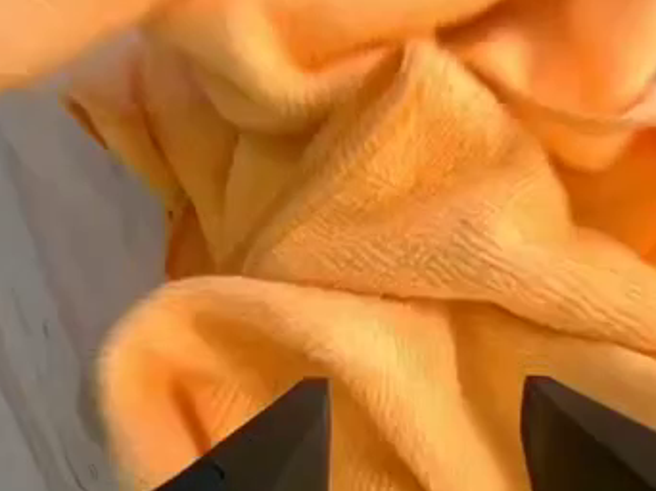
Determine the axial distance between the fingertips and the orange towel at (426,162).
35 mm.
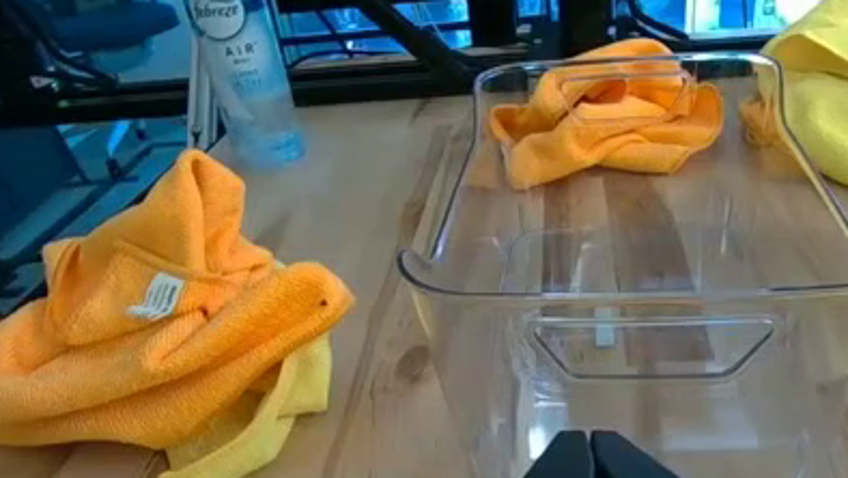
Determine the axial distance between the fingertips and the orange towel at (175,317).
206 mm.
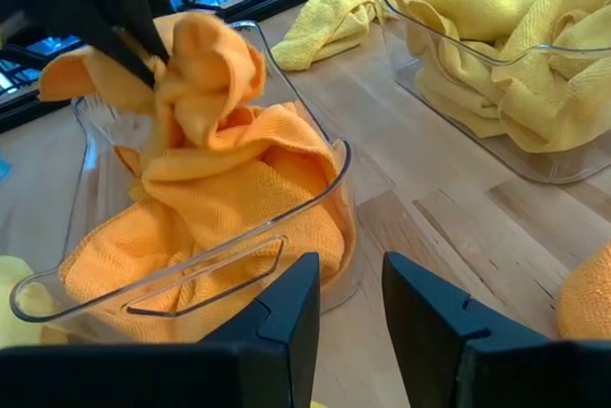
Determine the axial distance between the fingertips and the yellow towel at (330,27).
412 mm.
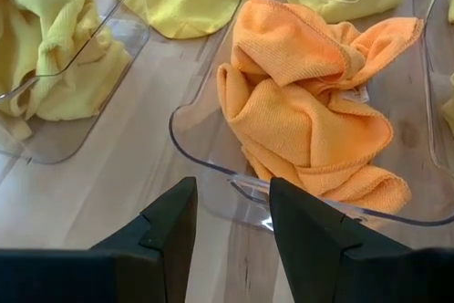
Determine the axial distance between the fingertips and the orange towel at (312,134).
126 mm.
